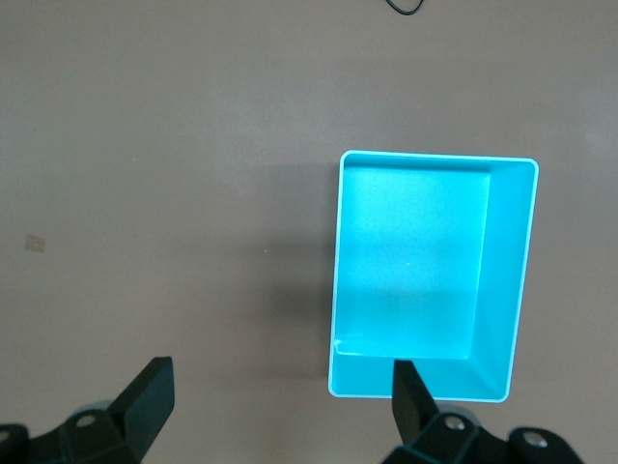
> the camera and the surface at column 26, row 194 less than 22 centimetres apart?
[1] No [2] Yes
1
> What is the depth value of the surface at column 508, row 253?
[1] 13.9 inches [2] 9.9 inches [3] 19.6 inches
3
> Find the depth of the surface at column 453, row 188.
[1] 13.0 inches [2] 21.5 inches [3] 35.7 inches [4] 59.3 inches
2
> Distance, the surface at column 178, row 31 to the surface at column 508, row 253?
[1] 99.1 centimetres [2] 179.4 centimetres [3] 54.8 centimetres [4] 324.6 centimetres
3
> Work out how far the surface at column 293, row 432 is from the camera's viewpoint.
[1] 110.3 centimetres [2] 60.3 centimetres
2
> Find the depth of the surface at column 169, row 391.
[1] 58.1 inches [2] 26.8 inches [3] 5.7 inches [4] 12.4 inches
3
